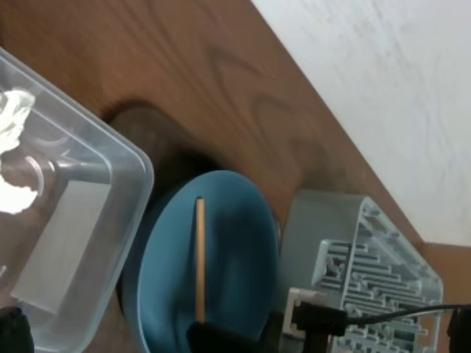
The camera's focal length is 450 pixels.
- Is the light blue cup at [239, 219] beyond where the jaws end up after a 83 centimeters advance along their pointing direction?
1) Yes
2) No
- 2)
